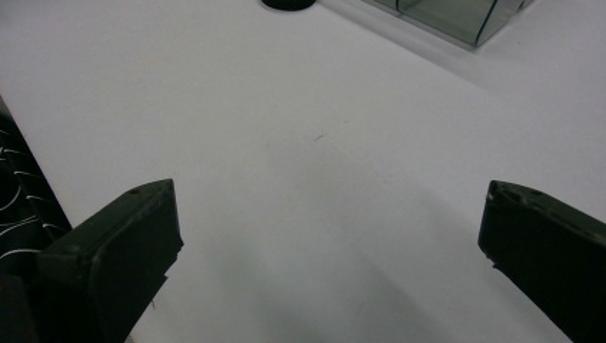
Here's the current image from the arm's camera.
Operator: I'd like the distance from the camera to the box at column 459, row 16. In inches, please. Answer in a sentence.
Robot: Its depth is about 8.1 in.
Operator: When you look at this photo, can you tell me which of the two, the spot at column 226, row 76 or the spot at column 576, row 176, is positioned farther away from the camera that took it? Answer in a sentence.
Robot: The spot at column 226, row 76 is further away.
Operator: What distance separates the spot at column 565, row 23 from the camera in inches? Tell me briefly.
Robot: About 8.6 in from the camera.
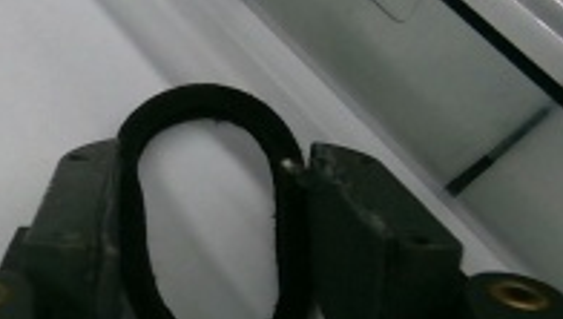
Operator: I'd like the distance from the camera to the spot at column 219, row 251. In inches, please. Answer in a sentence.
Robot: Its depth is about 4.4 in.
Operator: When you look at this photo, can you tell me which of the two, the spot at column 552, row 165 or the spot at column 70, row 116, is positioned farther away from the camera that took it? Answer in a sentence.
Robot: The spot at column 70, row 116 is further away.
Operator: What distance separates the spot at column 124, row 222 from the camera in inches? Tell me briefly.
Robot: About 4.3 in from the camera.
